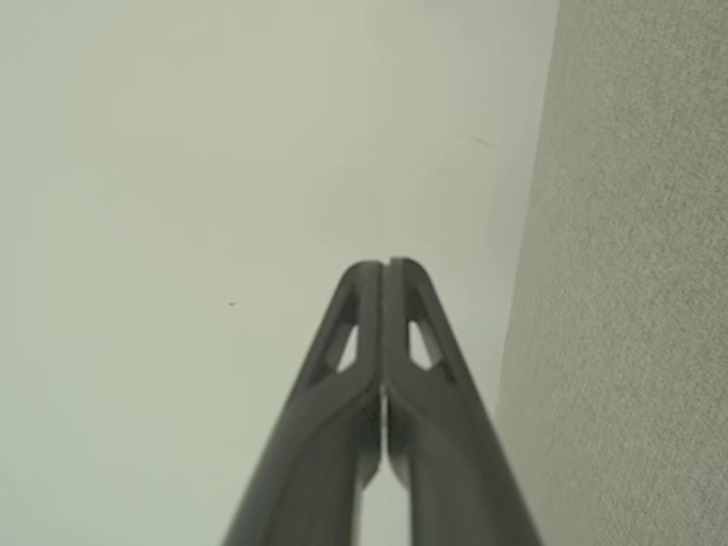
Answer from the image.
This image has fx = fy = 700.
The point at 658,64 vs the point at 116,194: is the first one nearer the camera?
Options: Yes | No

Yes

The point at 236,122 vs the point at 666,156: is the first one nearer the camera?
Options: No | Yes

No

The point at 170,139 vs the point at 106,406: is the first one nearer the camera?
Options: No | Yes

Yes

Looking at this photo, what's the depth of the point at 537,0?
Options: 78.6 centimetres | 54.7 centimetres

54.7 centimetres

